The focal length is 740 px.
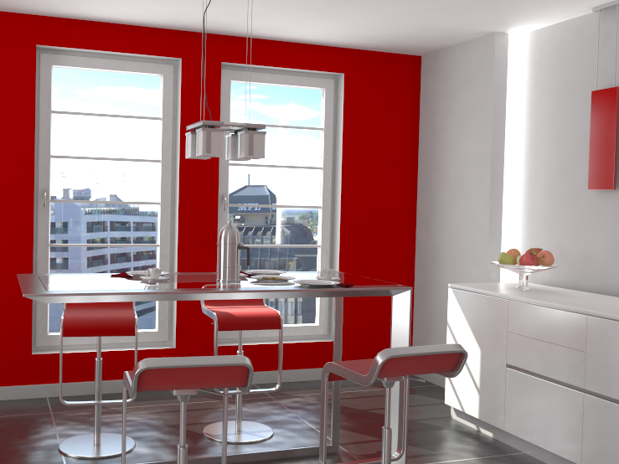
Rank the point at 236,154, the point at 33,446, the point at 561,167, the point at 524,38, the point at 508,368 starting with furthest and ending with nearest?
the point at 524,38 → the point at 561,167 → the point at 508,368 → the point at 33,446 → the point at 236,154

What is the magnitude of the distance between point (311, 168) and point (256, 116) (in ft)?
1.96

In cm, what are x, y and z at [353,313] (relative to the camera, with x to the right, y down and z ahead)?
(34, 65, 594)

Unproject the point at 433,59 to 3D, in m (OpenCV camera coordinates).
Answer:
(0.98, -1.37, 5.93)

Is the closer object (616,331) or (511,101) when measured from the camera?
(616,331)

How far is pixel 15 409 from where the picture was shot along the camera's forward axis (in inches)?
185

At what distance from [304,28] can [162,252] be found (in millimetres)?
1907

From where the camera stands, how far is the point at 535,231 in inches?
202

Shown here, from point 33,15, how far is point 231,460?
10.4 ft

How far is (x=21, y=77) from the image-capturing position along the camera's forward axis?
488 cm

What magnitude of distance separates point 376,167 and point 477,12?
161 cm

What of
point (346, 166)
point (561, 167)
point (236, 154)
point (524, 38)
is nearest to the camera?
point (236, 154)

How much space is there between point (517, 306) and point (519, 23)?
1.95 meters

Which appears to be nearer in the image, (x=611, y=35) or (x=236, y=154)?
(x=236, y=154)

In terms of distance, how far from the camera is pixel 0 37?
15.8 ft

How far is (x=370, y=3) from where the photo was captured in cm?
454

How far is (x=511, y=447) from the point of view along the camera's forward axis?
14.3 ft

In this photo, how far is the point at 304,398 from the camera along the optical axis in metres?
5.27

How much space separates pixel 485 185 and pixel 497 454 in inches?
75.5

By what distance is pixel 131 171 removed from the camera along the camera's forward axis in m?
5.32

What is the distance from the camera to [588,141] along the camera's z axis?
4.71 metres

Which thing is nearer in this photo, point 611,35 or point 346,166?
point 611,35

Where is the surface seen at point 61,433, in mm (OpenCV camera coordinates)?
(-1445, 1175, 4263)
